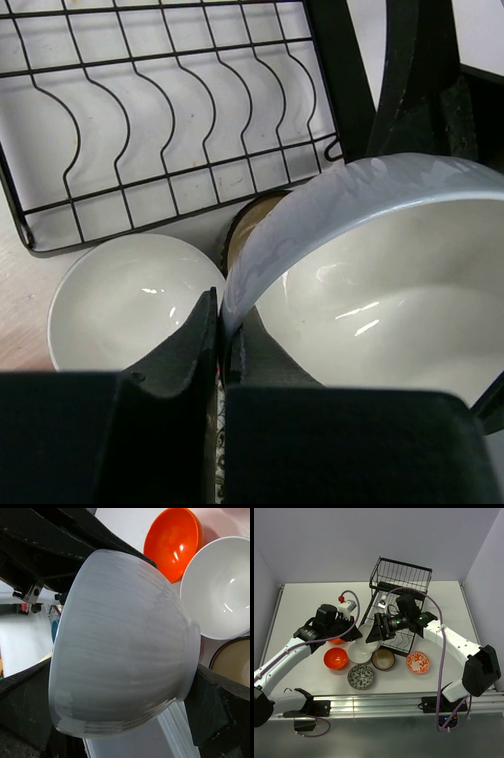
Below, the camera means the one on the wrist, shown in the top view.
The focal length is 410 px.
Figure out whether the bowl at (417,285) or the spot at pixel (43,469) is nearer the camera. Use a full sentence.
In this photo, of the spot at pixel (43,469) and the bowl at (417,285), the one closer to the camera is the spot at pixel (43,469).
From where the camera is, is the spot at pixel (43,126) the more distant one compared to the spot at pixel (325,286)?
yes
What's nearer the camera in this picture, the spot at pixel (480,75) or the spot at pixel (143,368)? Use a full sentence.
Weighing the spot at pixel (480,75) against the spot at pixel (143,368) for camera distance, the nearer is the spot at pixel (143,368).
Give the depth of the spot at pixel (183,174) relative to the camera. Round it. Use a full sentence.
From the viewpoint of this photo, the spot at pixel (183,174) is 0.33 meters away.
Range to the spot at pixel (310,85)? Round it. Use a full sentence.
The estimated depth of the spot at pixel (310,85) from the camera is 0.38 meters.
